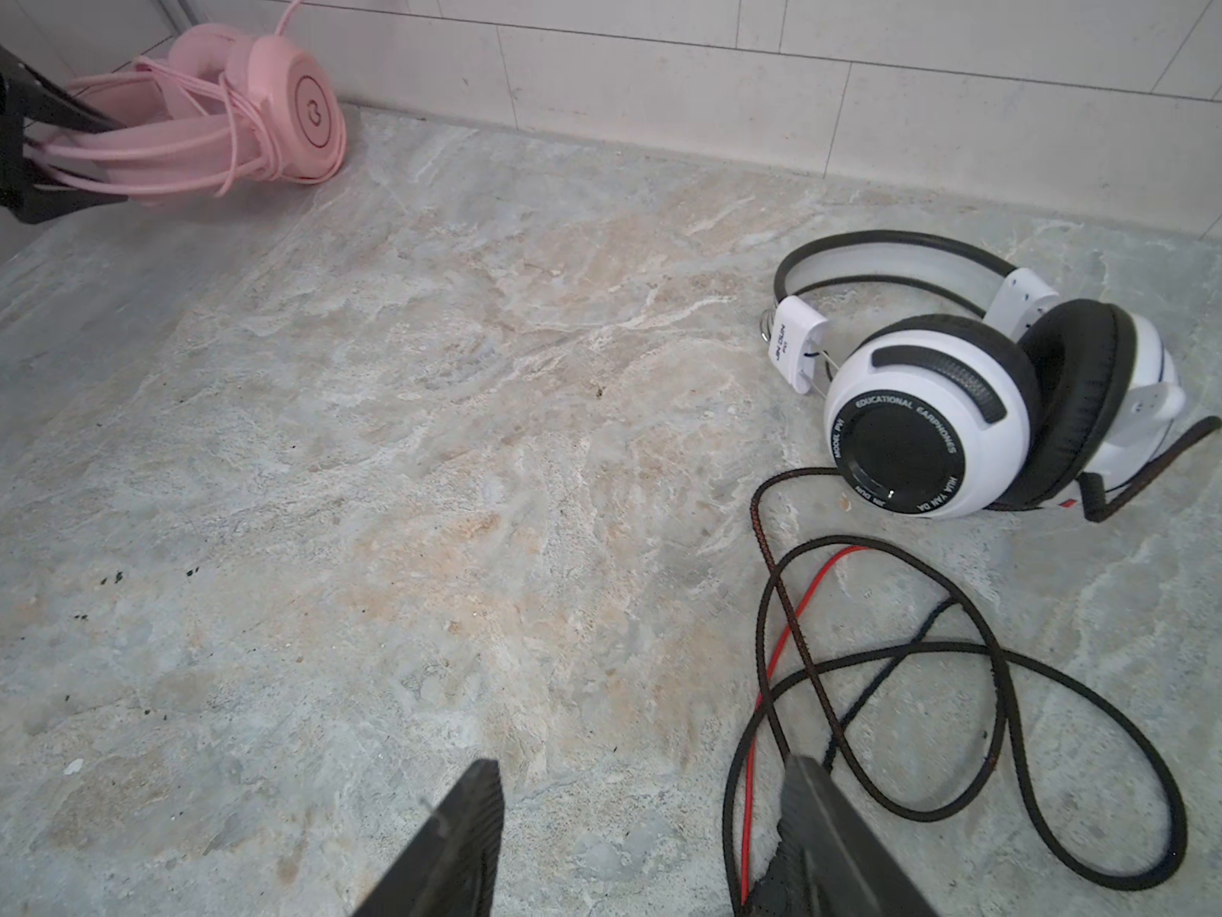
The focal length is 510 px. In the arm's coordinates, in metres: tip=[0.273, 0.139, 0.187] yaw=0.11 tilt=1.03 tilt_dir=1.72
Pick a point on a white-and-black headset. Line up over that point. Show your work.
White-and-black headset: at (1019, 409)
Going straight down, the gripper lands at: (658, 823)
Offset right in the picture ≈ 0.168 m
Offset up in the picture ≈ 0.144 m
Picture right, in the arm's axes = (cos(yaw), sin(yaw)) = (cos(0.11), sin(0.11)) = (0.994, 0.110)
Picture up, in the arm's axes = (-sin(yaw), cos(yaw)) = (-0.110, 0.994)
Move = offset right × picture right + offset up × picture up = 0.168 × (0.994, 0.110) + 0.144 × (-0.110, 0.994) = (0.151, 0.162) m
Target = tip + move = (0.273, 0.139) + (0.151, 0.162) = (0.424, 0.301) m
Length of the move = √(0.151² + 0.162²) = 0.221 m
Lined up before moving (within 0.02 m)? 0.221 ≥ 0.02, so no
